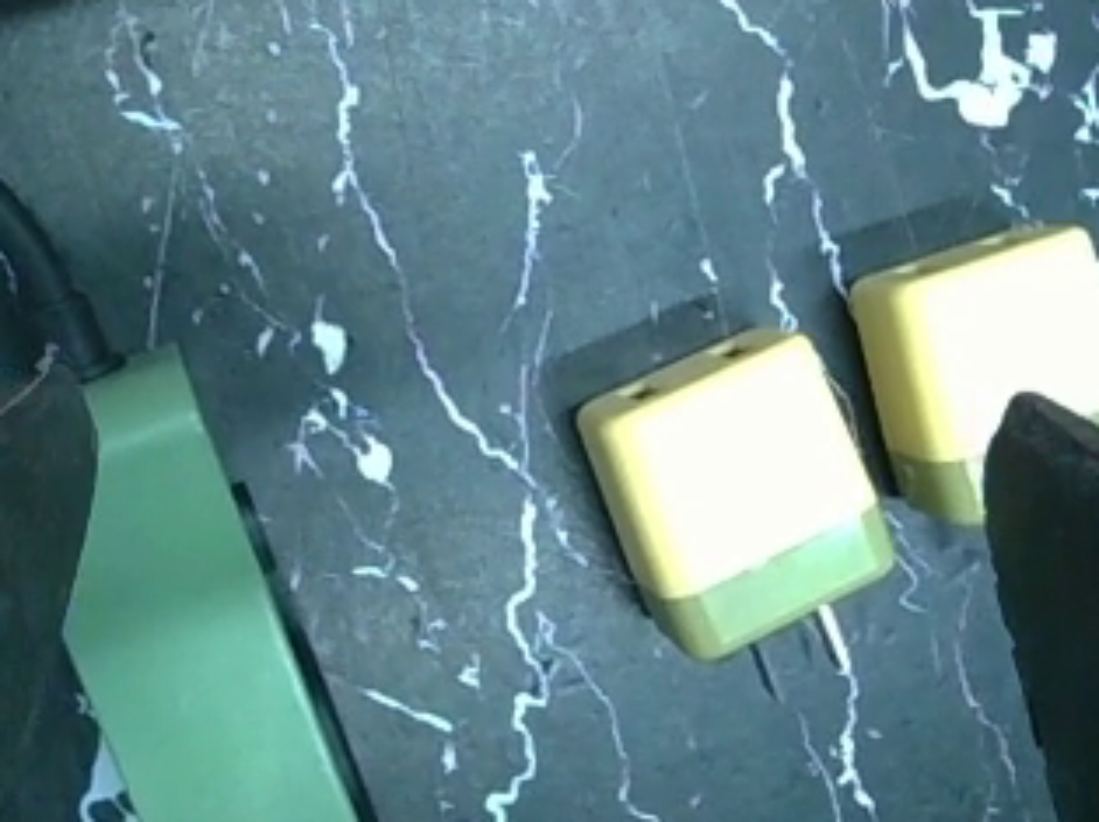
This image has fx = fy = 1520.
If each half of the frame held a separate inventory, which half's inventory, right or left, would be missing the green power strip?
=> right
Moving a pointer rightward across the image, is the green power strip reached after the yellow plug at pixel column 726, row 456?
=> no
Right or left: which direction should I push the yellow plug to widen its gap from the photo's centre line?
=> right
